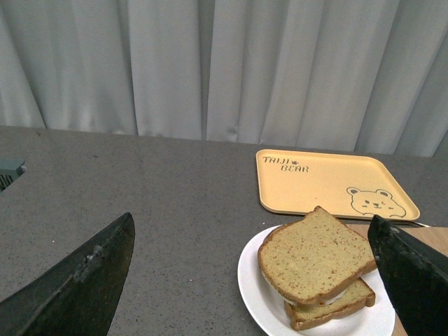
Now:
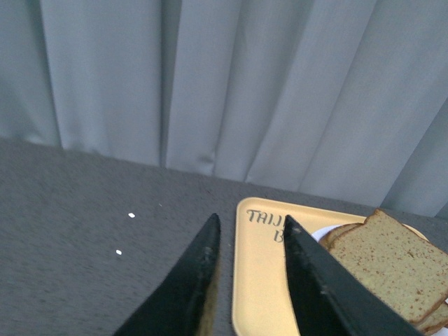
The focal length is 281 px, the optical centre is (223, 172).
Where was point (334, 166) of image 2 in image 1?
[316, 125]
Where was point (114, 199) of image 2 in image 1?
[180, 158]
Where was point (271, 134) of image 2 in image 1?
[272, 107]
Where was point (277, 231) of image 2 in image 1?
[282, 166]
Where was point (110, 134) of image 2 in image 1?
[170, 121]
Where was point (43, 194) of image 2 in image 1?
[139, 159]
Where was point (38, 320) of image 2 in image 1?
[162, 206]
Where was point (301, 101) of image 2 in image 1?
[287, 84]
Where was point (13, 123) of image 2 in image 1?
[108, 122]
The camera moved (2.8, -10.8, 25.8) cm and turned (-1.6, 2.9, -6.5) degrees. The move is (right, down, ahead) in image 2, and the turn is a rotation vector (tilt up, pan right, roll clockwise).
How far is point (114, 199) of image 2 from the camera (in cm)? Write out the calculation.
Same point in image 1: (180, 158)
Lens distortion: small
Corrected for the turn = (180, 158) rotated by (1.6, -2.9, 6.5) degrees = (168, 144)
Parallax in y = 144 - 199 = -55 px
Pixels from centre = 144 - 172 = -28 px
Depth = (focal length * move down - pixels from centre * move ahead) / parallax = (281 * (-10.8) - (-28) * 25.8) / (-55) = (-3034.8 - (-722.4)) / (-55) = -2312.4 / (-55) = 42.0 cm
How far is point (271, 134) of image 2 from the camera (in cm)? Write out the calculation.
Same point in image 1: (272, 107)
Lens distortion: small
Corrected for the turn = (272, 107) rotated by (1.6, -2.9, 6.5) degrees = (265, 104)
Parallax in y = 104 - 134 = -30 px
Pixels from centre = 104 - 172 = -68 px
Depth = (focal length * move down - pixels from centre * move ahead) / parallax = (281 * (-10.8) - (-68) * 25.8) / (-30) = (-3034.8 - (-1754.4)) / (-30) = -1280.4 / (-30) = 42.7 cm
